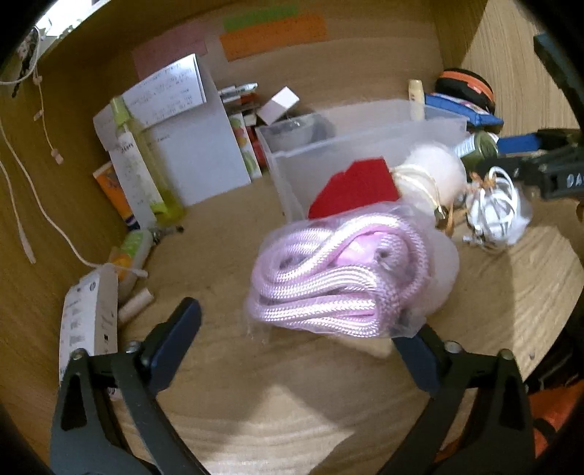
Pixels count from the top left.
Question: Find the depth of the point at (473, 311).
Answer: Approximately 4.1 in.

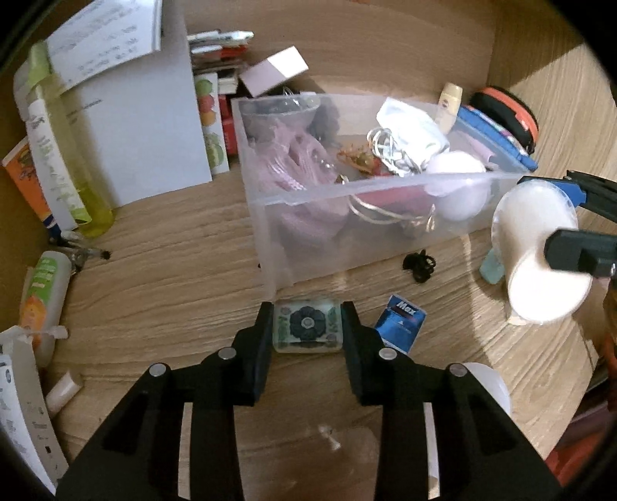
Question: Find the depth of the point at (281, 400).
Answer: Approximately 4.1 in.

